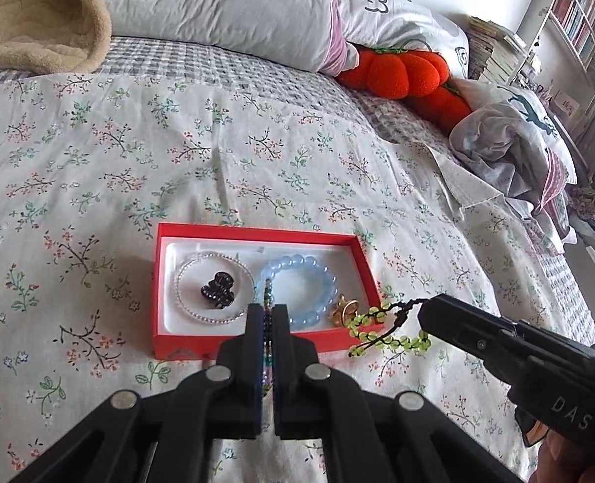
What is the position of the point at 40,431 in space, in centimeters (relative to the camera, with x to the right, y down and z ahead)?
(-17.4, 13.6, 12.0)

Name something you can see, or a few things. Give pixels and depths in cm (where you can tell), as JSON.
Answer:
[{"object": "floral bedspread", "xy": [82, 184], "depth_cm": 26.6}, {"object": "green bead bracelet", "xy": [382, 337]}, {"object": "blue bead bracelet", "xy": [303, 283]}]

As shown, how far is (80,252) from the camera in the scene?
22.0 cm

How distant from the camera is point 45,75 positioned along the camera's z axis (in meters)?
0.272

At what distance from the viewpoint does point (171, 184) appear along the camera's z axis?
0.317 m

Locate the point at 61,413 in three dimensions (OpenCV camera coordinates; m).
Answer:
(-0.162, 0.125, 0.138)

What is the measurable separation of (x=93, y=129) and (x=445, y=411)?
1.819 ft

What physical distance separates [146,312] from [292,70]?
0.667m

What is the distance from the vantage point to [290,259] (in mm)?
252

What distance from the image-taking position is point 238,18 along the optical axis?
51.6 cm

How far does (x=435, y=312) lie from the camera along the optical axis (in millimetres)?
138

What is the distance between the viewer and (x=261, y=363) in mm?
84

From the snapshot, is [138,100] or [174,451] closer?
[174,451]

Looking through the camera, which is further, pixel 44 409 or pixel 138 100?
pixel 138 100

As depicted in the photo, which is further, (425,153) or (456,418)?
(425,153)

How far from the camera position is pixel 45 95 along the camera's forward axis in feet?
0.923

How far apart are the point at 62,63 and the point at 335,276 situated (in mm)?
471

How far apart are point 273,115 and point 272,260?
11.16 inches
